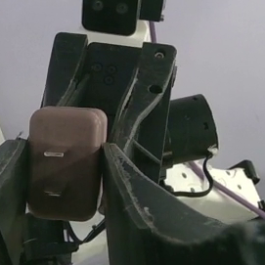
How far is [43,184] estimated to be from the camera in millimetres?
131

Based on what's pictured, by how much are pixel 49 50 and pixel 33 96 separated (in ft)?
0.34

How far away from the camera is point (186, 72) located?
84.3 cm

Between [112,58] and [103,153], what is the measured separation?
0.12m

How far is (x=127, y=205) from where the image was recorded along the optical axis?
0.09 metres

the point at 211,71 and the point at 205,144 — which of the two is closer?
the point at 205,144

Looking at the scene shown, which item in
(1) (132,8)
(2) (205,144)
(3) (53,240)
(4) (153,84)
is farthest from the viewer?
(3) (53,240)

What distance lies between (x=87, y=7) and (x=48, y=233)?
340 mm

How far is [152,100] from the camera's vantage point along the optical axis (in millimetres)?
224

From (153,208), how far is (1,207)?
0.04 metres

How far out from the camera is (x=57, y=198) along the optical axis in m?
0.13

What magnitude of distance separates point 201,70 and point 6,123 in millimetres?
439

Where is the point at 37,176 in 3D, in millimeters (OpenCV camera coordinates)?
(-33, 15, 131)

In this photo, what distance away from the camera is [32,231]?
1.680 feet

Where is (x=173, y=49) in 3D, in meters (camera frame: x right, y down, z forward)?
(0.026, -0.054, 0.249)

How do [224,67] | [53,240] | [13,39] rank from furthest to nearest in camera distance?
[224,67] > [13,39] > [53,240]

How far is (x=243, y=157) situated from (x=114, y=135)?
77.0 cm

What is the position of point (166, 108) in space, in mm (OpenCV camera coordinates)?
(21, -15, 250)

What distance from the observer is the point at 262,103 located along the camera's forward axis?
882mm

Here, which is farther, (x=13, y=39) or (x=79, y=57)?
(x=13, y=39)

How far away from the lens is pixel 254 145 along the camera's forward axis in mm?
917

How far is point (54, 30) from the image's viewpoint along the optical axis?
0.76 meters

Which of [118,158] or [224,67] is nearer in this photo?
[118,158]
